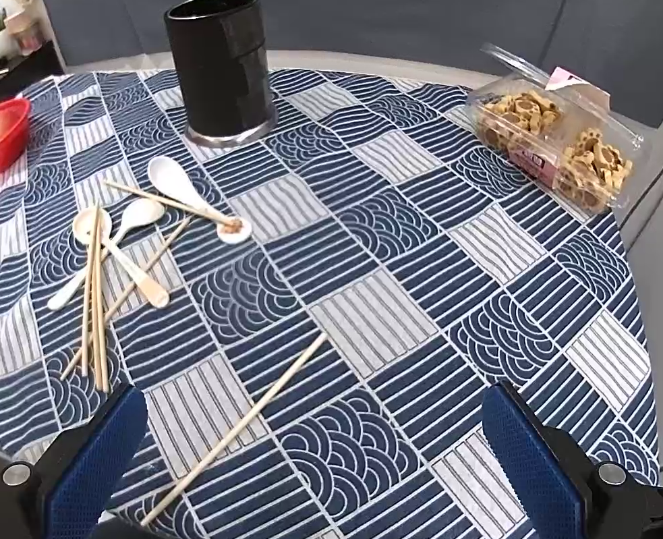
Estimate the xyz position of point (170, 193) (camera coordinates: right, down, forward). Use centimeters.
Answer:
(-16.2, -7.7, 39.2)

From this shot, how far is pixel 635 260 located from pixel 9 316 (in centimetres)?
103.6

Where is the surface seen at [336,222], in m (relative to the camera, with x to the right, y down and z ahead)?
(0.005, -0.043, 0.383)

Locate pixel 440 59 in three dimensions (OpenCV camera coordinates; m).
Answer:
(0.170, -0.322, 0.565)

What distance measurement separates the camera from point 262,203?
39.8 centimetres

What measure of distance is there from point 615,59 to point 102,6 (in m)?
0.89

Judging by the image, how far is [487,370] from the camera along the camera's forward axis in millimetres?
290

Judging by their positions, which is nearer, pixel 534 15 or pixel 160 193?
pixel 160 193

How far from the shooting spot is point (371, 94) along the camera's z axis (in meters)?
0.53

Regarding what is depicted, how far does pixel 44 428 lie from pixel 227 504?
0.530 ft

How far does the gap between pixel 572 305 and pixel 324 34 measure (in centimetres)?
52.2

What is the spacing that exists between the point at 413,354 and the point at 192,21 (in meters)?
0.37

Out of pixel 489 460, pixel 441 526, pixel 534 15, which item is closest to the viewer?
pixel 441 526

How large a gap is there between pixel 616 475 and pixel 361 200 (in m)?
0.36

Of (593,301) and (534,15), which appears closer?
(593,301)

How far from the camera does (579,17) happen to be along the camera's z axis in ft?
1.43

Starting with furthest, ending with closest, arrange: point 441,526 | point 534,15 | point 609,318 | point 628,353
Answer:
point 534,15 > point 609,318 > point 628,353 > point 441,526

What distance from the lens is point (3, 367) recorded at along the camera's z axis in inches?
11.02

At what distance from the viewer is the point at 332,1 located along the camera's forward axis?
20.75 inches

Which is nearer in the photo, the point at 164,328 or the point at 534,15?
the point at 164,328

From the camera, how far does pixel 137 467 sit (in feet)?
0.80

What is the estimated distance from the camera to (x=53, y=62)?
676 millimetres

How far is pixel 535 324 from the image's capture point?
31.5cm
